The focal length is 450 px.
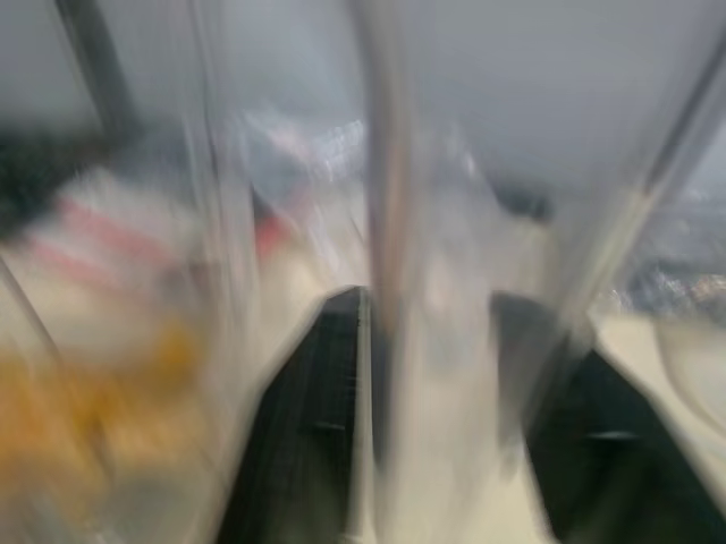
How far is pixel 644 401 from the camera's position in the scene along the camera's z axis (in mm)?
72

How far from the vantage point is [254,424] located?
62mm

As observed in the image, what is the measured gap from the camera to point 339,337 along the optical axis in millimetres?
72

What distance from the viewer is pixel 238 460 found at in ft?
0.201
